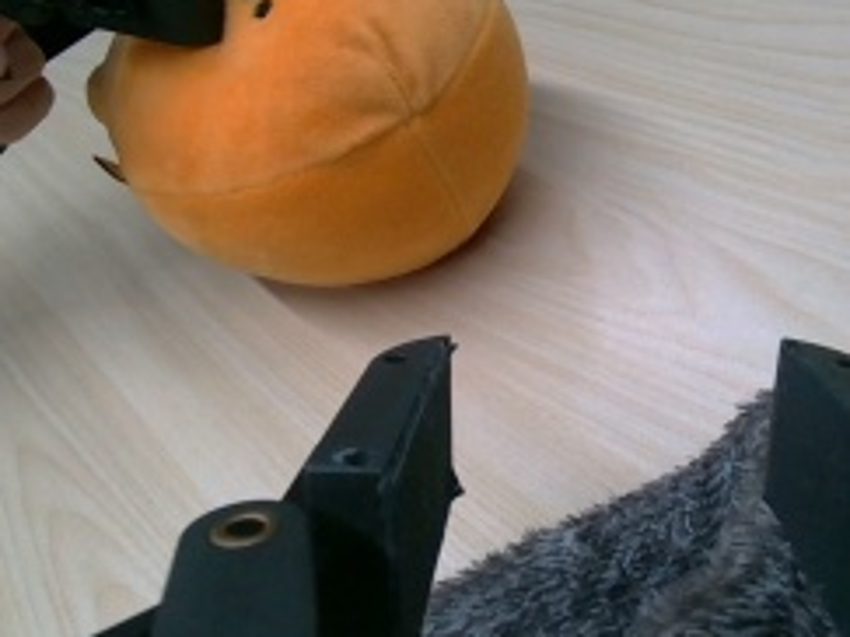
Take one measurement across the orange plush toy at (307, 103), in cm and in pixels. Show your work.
Actual size ≈ 13.3 cm
Edge pixels: (92, 103), (526, 103)
Size in the image = 526 − 92 = 434 px
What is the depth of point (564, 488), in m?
0.191
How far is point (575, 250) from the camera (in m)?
0.244
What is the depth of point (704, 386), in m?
0.197
